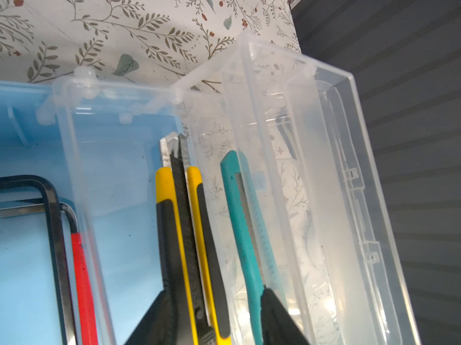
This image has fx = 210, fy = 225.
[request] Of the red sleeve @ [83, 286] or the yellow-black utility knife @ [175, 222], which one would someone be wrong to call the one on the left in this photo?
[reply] the yellow-black utility knife
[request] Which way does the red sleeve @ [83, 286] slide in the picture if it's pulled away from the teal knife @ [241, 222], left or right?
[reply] left
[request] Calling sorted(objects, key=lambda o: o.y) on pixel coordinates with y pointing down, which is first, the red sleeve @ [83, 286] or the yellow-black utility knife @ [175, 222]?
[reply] the yellow-black utility knife
